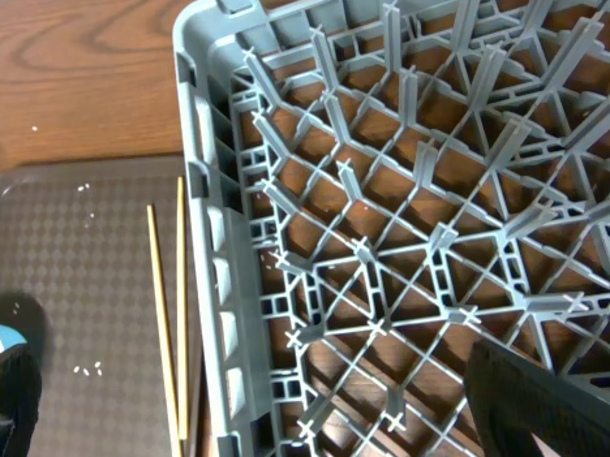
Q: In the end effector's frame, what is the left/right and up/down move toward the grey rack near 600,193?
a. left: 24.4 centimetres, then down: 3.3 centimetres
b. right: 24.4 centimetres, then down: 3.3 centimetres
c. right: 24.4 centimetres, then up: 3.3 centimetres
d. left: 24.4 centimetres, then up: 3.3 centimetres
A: b
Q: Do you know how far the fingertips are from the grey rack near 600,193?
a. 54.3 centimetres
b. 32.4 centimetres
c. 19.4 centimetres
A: b
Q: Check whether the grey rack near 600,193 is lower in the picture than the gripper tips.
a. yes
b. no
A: b
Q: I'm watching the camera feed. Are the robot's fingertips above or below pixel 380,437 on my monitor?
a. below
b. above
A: b
